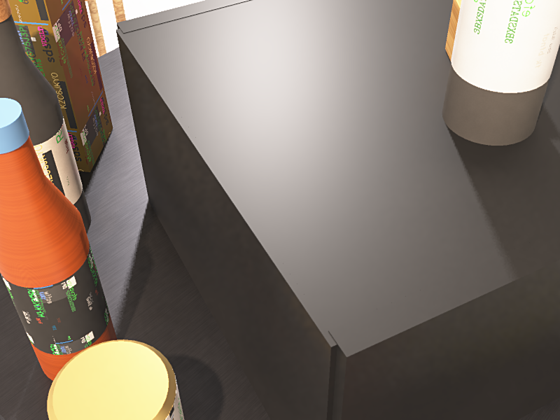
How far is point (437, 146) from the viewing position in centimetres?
45.3

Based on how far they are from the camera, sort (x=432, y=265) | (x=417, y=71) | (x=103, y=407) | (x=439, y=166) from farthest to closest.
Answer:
(x=417, y=71) > (x=439, y=166) > (x=103, y=407) > (x=432, y=265)

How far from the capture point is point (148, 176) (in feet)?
2.109

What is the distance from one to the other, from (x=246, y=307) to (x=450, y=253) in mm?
148

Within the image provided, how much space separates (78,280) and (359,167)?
20.0 cm

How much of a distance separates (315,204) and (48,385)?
270mm

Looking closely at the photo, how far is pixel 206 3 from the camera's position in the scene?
1.921ft

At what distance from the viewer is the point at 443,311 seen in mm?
361

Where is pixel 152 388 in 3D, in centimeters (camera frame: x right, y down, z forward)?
(-7.3, 10.3, 41.7)

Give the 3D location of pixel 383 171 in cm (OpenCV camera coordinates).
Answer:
(6.3, -2.3, 43.7)

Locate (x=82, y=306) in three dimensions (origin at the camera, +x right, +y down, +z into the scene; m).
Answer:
(-0.135, 0.066, 0.495)

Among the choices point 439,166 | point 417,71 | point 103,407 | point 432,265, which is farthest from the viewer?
point 417,71

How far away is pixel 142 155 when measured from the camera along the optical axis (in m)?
0.636

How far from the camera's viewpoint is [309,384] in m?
0.402

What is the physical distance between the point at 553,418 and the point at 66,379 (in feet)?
1.114

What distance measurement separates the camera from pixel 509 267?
381 millimetres

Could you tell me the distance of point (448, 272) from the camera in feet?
1.245

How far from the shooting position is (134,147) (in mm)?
746

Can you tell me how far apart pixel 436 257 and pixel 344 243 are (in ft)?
0.162

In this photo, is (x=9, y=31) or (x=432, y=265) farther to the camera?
(x=9, y=31)

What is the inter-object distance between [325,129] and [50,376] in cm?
28.0

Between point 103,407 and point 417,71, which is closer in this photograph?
point 103,407
